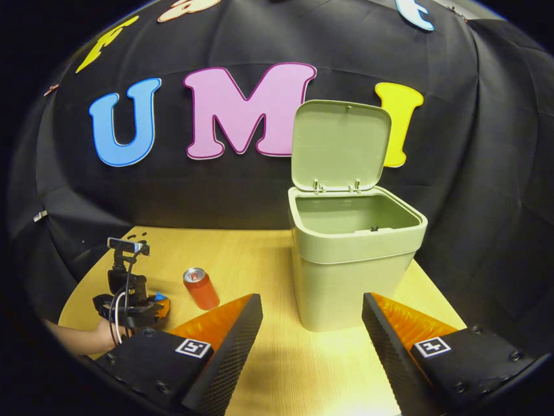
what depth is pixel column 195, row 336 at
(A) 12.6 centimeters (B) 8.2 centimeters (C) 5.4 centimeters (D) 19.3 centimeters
(B) 8.2 centimeters

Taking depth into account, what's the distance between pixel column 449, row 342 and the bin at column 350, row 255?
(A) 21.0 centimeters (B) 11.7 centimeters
(A) 21.0 centimeters

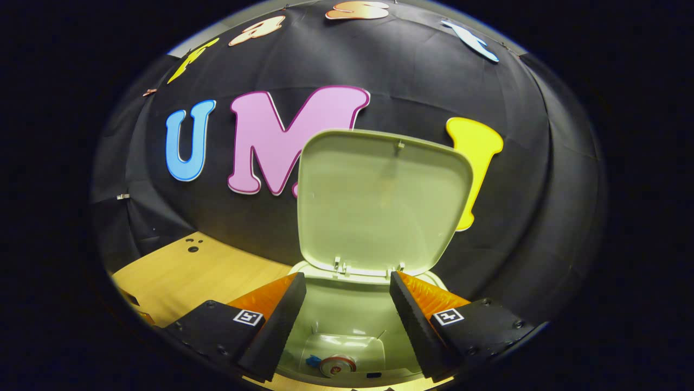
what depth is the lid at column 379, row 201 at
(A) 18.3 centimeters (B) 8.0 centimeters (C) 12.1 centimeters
(A) 18.3 centimeters

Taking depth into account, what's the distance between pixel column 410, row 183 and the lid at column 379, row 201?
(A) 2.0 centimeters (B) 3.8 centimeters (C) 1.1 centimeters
(B) 3.8 centimeters

